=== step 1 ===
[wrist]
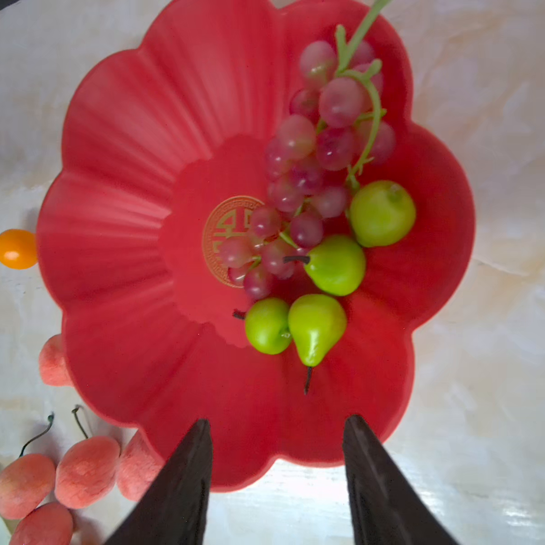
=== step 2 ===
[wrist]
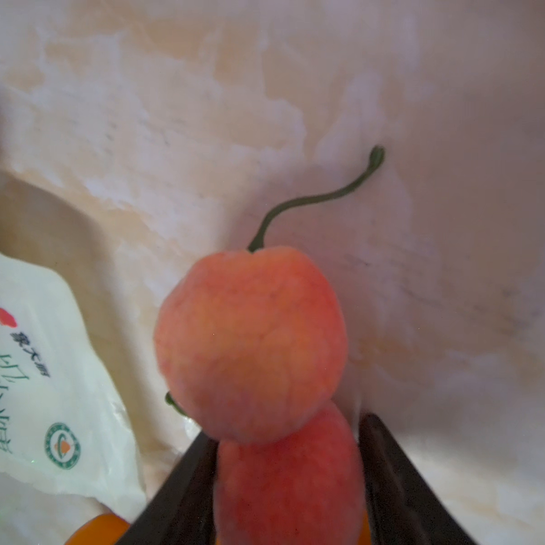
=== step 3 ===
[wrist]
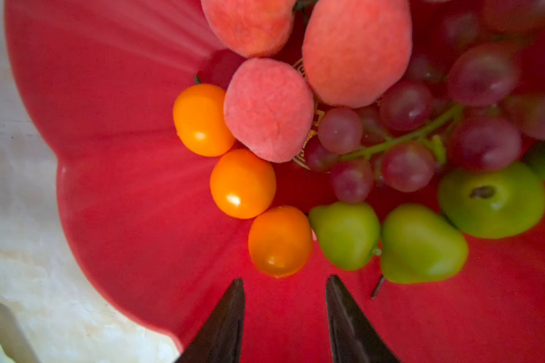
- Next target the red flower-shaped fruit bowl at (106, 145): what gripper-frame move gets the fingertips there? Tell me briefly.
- Should be 82 millimeters to the left, 52 millimeters up and 31 millimeters forward.
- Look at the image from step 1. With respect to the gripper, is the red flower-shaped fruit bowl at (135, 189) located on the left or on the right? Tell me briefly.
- Left.
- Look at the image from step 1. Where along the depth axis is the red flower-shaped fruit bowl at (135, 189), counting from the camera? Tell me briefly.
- Roughly 222 millimeters from the viewpoint.
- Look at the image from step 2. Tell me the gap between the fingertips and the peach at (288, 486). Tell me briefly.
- The peach at (288, 486) is 28 millimeters away.
